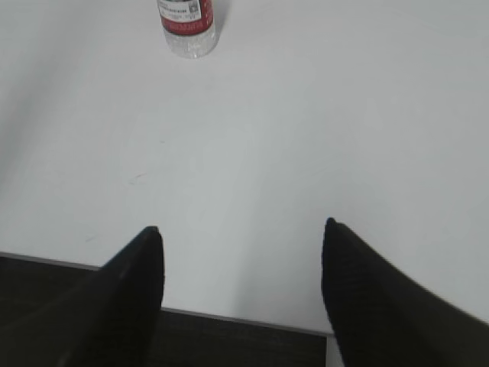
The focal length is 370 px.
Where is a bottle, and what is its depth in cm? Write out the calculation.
Location: (187, 19)
Endpoints: (163, 29), (215, 29)
Apparent size = 215 − 163 = 52 px
Actual size ≈ 6.1 cm
Depth = focal length × actual size ÷ apparent size = 370 × 6.1 ÷ 52 = 43.4 cm
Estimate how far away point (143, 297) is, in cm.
9.9
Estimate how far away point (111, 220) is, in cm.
35.3
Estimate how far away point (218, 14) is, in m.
0.51
